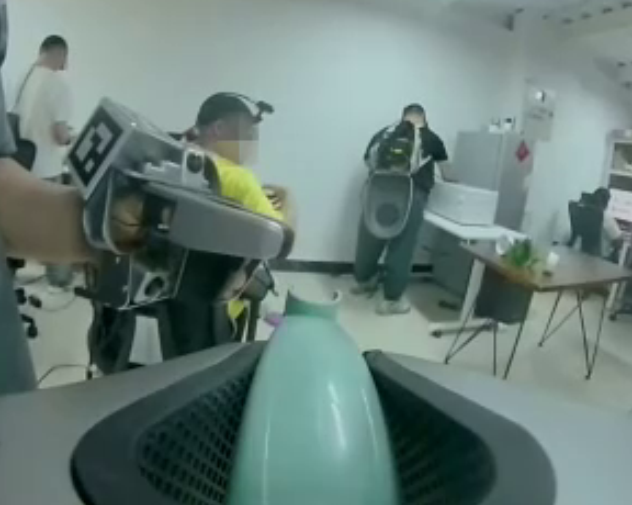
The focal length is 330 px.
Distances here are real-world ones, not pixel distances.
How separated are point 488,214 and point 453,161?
50.30 inches

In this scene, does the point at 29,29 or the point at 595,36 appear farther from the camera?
the point at 595,36

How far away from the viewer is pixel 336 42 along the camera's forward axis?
3311 mm

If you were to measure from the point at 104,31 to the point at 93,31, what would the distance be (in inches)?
5.39

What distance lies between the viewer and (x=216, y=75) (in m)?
3.19

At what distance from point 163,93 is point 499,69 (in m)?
4.47

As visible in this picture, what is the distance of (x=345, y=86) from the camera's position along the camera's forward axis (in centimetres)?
351.6

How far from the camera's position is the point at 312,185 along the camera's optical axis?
3.85 meters

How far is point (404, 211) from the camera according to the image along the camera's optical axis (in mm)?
3175

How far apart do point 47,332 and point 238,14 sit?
11.751 feet

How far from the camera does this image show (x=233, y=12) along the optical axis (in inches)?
116.66

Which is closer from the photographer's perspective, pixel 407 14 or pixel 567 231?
pixel 407 14

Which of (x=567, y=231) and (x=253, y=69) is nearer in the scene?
(x=253, y=69)

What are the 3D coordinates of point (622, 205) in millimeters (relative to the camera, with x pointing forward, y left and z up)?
(4441, -5144, 477)

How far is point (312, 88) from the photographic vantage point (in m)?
3.45

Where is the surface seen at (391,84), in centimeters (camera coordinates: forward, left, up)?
(361.3, -94.0, 200.2)

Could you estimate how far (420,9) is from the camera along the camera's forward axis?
3349mm

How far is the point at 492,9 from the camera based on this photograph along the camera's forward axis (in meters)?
3.53

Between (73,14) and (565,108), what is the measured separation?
6889 millimetres

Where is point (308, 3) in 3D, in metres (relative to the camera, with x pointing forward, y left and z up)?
(3.083, 0.089, 2.806)

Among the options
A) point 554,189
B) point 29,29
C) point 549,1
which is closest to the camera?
point 29,29

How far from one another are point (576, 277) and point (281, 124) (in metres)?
3.12

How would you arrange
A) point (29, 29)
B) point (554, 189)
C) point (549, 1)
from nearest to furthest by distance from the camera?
point (29, 29) → point (549, 1) → point (554, 189)
